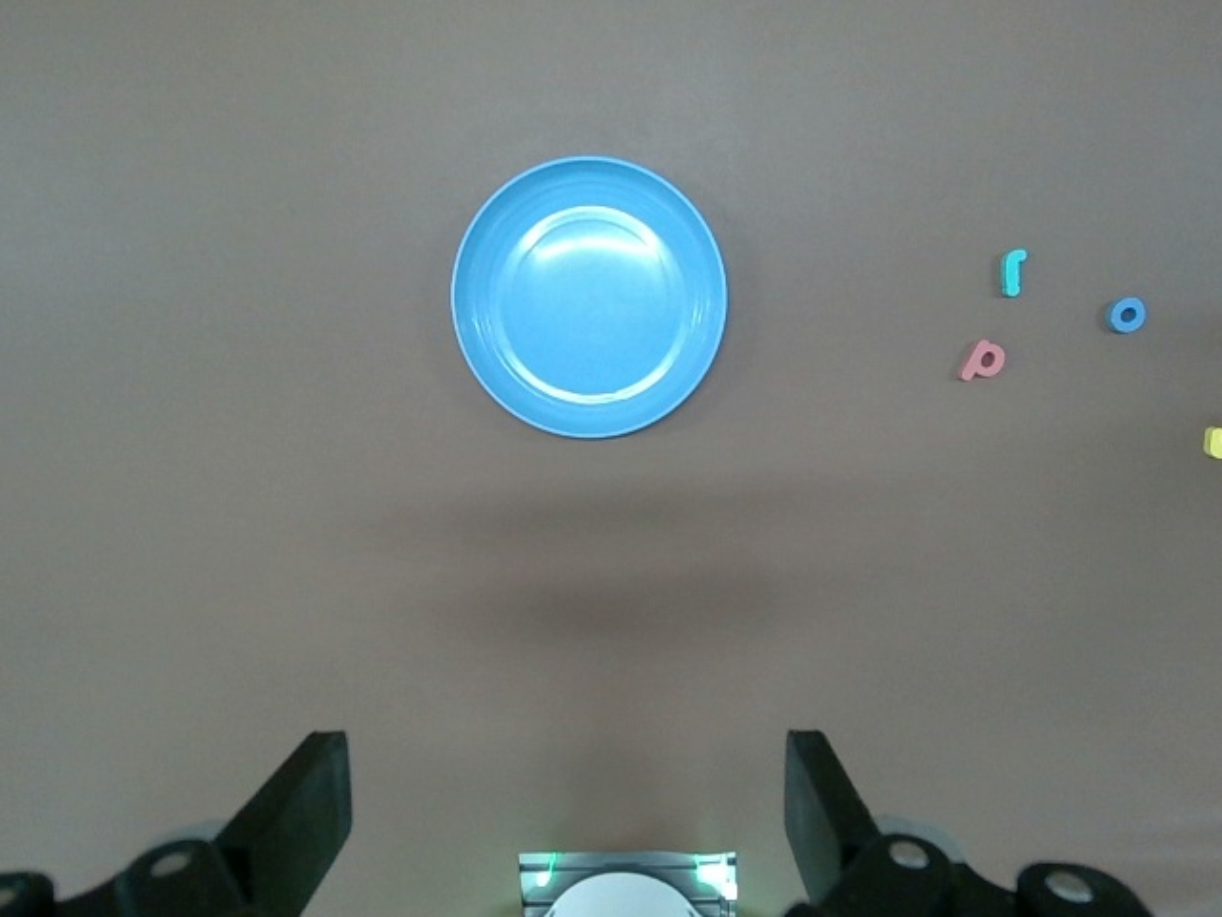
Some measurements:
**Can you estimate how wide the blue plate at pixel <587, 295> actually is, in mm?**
197 mm

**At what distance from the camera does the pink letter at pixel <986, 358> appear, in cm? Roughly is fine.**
56 cm

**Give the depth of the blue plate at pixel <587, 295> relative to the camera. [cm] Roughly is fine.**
55 cm

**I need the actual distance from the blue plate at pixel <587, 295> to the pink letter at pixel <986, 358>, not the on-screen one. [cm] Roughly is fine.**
30 cm

